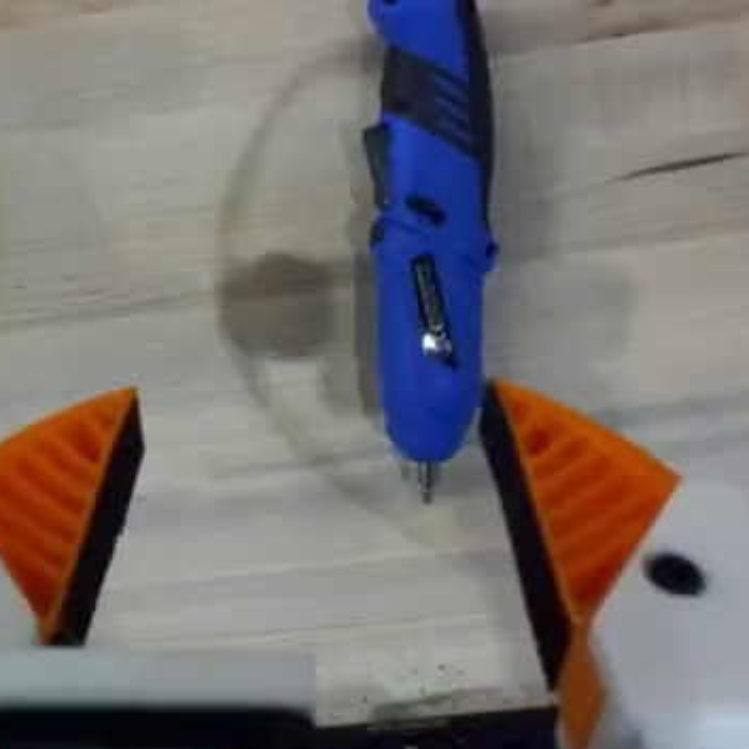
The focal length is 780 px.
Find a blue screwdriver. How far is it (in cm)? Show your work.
Position in the image: (431, 138)
Endpoints: (372, 251), (495, 249)
Apparent size = sqrt((495 - 372)^2 + (251 - 249)^2) = 123 px
Actual size: about 5.4 cm
Depth = focal length * actual size / apparent size = 780 * 5.4 / 123 = 34.2 cm
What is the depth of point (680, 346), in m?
0.371
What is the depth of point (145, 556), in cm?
41.4
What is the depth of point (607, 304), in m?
0.368
